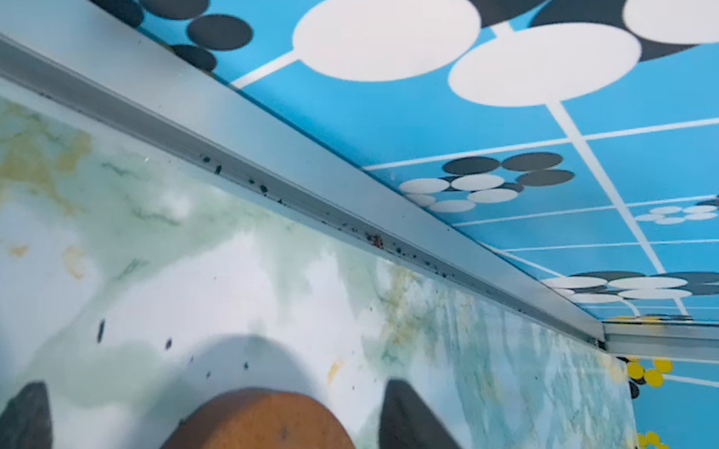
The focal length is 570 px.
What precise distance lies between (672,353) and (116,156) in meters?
0.801

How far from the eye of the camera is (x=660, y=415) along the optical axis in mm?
820

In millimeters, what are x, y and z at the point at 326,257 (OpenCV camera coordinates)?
(-13, 9, 206)

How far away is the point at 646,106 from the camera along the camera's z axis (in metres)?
0.237

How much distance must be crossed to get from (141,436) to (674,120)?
218mm

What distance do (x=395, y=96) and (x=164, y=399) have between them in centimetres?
12.9

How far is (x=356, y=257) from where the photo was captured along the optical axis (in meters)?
0.226

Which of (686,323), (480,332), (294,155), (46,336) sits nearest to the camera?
(46,336)

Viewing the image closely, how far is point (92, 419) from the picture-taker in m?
0.118

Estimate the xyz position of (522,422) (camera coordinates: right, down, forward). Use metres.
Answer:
(0.084, 0.098, 0.388)

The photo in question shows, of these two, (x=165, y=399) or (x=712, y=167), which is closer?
(x=165, y=399)

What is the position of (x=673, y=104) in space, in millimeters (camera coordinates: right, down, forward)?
(108, -43, 235)

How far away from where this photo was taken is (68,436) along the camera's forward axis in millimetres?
112

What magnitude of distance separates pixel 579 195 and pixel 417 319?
12.7 centimetres

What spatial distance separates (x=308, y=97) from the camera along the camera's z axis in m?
0.214

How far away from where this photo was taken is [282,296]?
181 mm

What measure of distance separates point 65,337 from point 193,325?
0.126 feet

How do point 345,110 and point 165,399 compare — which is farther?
point 345,110

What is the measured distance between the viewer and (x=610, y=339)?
82.0cm

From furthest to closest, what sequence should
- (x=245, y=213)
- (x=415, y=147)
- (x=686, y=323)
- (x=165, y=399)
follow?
(x=686, y=323), (x=415, y=147), (x=245, y=213), (x=165, y=399)

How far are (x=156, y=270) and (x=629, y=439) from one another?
0.672 metres

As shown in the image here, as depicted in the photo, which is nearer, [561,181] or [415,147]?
[415,147]

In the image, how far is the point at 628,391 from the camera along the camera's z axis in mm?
764
